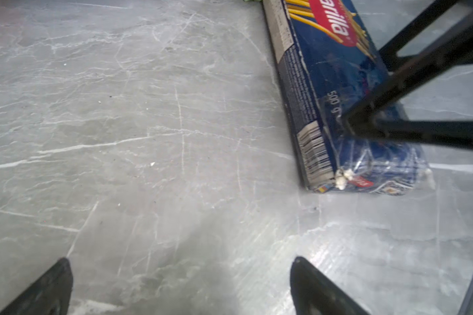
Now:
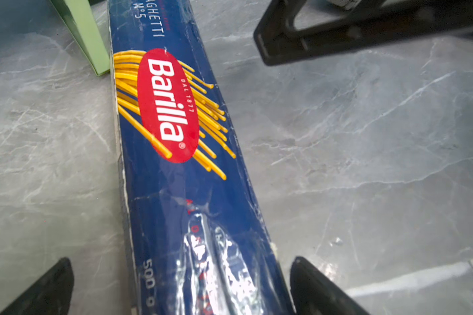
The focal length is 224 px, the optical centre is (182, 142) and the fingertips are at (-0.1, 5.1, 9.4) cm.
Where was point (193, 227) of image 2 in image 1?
[362, 81]
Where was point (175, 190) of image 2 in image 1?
[348, 59]
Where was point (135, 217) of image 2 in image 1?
[317, 72]
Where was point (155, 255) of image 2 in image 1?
[338, 88]
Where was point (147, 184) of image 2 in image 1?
[327, 55]
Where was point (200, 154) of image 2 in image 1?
[359, 46]
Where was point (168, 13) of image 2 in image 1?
out of view
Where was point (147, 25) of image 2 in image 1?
out of view
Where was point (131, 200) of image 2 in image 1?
[311, 65]
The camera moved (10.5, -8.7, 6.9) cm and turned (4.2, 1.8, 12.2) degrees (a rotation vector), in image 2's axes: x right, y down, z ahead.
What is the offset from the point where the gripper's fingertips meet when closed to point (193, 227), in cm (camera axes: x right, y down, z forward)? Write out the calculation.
Same point in image 1: (362, 81)
Lens distortion: small
Corrected for the turn = (362, 81) rotated by (-4.2, -1.8, -12.2) degrees = (333, 65)
Shift in y = 65 − 227 = -162 px
Pixels from centre = 65 − 142 = -77 px
Depth = (focal length × move down − pixels from centre × move ahead) / shift = (224 × (-8.7) − (-77) × 6.9) / (-162) = (-1948.8 − (-531.3)) / (-162) = -1417.5 / (-162) = 8.8 cm
Right of the camera ≈ 0.4 cm
Down from the camera ≈ 3.1 cm
From the fingertips = (right, down, depth) − fingertips = (0.4, 3.1, 8.8) − (-0.1, 5.1, 9.4) = (0.5, -2.0, -0.6) cm
Between the fingers? no
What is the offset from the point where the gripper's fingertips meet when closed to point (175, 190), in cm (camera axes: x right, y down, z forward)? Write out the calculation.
Same point in image 1: (348, 59)
Lens distortion: small
Corrected for the turn = (348, 59) rotated by (-4.2, -1.8, -12.2) degrees = (315, 48)
Shift in y = 48 − 190 = -142 px
Pixels from centre = 48 − 142 = -94 px
Depth = (focal length × move down − pixels from centre × move ahead) / shift = (224 × (-8.7) − (-94) × 6.9) / (-142) = (-1948.8 − (-648.6)) / (-142) = -1300.2 / (-142) = 9.2 cm
Right of the camera ≈ -0.3 cm
Down from the camera ≈ 1.8 cm
From the fingertips = (right, down, depth) − fingertips = (-0.3, 1.8, 9.2) − (-0.1, 5.1, 9.4) = (-0.2, -3.3, -0.2) cm
Between the fingers? no
